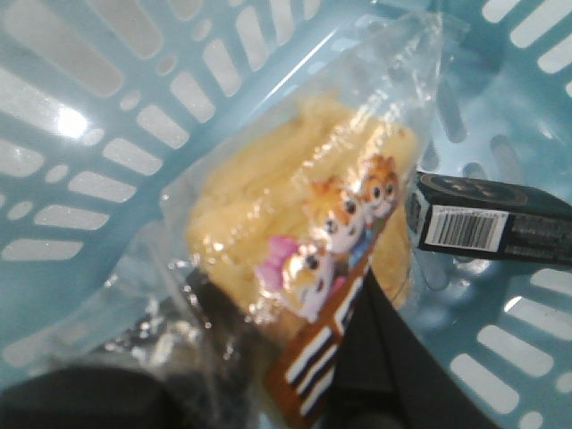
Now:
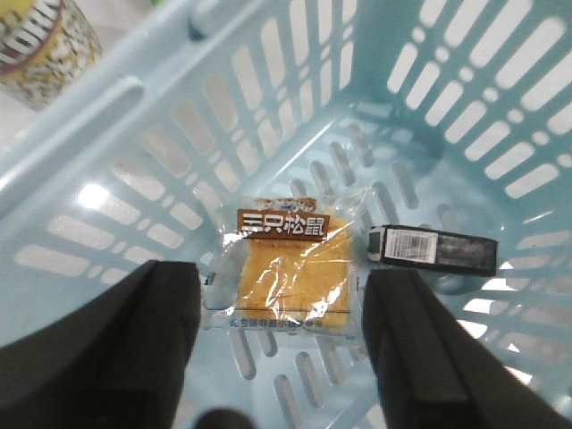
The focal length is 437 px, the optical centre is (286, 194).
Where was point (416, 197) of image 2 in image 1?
[463, 126]
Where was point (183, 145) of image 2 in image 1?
[102, 40]
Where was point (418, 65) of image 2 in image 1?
out of view
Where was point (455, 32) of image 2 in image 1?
out of view
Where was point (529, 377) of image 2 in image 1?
out of view
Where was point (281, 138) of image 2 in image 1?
[273, 43]
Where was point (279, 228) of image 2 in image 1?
hidden
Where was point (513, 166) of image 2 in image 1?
out of view
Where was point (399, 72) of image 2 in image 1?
out of view
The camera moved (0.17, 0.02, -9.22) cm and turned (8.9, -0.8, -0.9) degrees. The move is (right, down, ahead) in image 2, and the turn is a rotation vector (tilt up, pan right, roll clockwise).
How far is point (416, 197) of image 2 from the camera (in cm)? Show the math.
In image 1: (463, 126)
Lens distortion: small
Without the rotation = (463, 126) rotated by (-8.9, 0.8, 0.9) degrees = (469, 197)
Parallax in x = 469 - 416 = 53 px
Pixels from centre = 469 - 286 = 183 px
Depth = (focal length * move right - pixels from centre * move ahead) / parallax = (437 * 0.17 - 183 * (-9.22)) / 53 = (74.29 - (-1687.26)) / 53 = 1761.55 / 53 = 33.2 cm
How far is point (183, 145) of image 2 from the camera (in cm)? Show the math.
In image 1: (102, 40)
Lens distortion: small
Without the rotation = (102, 40) rotated by (-8.9, 0.8, 0.9) degrees = (118, 111)
Parallax in x = 118 - 183 = -65 px
Pixels from centre = 118 - 286 = -168 px
Depth = (focal length * move right - pixels from centre * move ahead) / parallax = (437 * 0.17 - (-168) * (-9.22)) / (-65) = (74.29 - 1548.96) / (-65) = -1474.67 / (-65) = 22.7 cm
